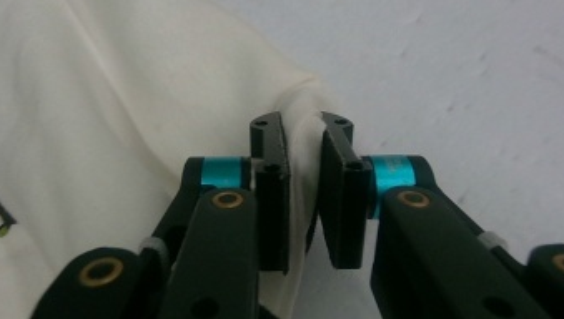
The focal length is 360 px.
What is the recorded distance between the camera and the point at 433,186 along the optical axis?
0.265ft

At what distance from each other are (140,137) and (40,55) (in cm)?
6.3

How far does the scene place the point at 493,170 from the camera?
0.388 ft

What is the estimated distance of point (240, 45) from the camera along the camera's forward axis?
133 mm

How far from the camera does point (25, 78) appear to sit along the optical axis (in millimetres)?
132

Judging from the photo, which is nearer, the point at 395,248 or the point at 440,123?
the point at 395,248

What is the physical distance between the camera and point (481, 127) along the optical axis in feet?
0.408

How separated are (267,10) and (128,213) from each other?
99mm

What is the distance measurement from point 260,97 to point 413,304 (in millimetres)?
79

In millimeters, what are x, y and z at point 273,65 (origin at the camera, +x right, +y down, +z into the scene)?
(-3, -33, 126)

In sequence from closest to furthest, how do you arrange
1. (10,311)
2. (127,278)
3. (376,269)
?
1. (127,278)
2. (376,269)
3. (10,311)

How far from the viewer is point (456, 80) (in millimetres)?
132

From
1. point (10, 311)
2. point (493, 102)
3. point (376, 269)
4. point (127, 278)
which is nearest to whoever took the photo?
point (127, 278)

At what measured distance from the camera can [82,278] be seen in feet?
0.178

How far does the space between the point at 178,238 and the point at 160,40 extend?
9.3 cm

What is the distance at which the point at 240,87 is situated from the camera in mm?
123

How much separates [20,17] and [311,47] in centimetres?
13.1

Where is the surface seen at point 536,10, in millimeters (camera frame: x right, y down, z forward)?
(99, -58, 144)

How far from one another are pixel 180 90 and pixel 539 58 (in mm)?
130

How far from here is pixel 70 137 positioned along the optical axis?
0.115 metres

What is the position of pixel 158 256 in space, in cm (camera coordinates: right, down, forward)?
(-2.2, 1.7, 6.2)

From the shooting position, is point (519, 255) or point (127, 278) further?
point (519, 255)

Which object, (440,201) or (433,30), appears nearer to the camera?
(440,201)
